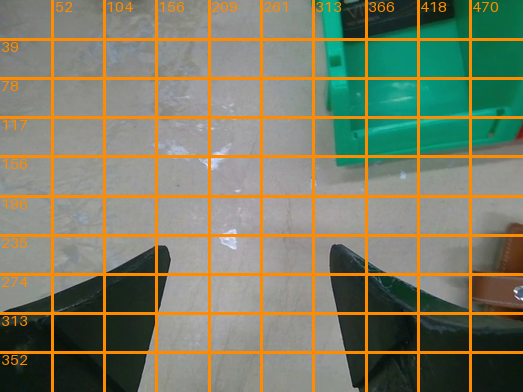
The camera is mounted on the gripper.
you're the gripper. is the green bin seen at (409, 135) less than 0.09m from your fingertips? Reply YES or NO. NO
